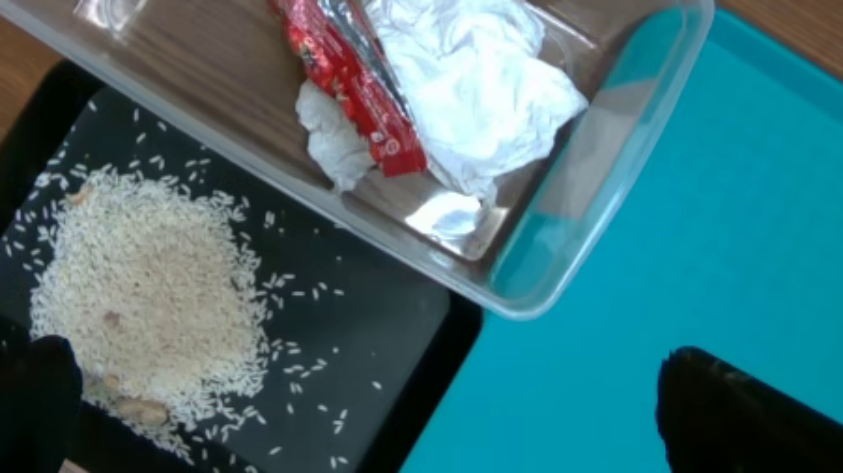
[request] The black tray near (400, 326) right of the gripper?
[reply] Yep
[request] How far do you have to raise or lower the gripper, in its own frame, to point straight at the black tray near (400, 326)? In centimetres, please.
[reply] 17.8cm down
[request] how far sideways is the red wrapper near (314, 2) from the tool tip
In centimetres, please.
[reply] 3.1cm left
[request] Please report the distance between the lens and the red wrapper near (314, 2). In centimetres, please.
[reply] ~32.2cm
